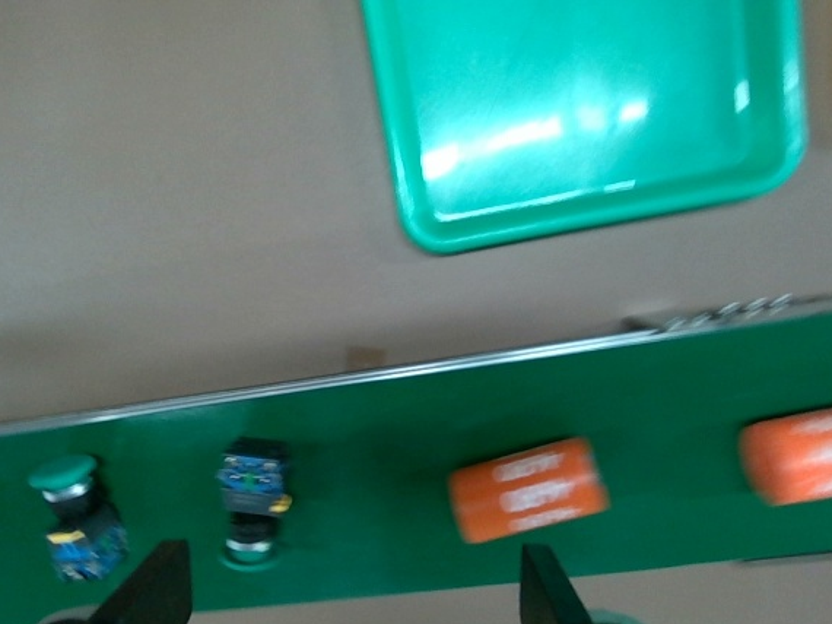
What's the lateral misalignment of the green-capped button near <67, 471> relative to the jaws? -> That's 19.9 centimeters left.
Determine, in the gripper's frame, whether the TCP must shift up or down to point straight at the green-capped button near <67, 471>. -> The gripper should go down.
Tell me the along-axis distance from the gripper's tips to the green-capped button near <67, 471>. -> Something like 19.4 centimeters.
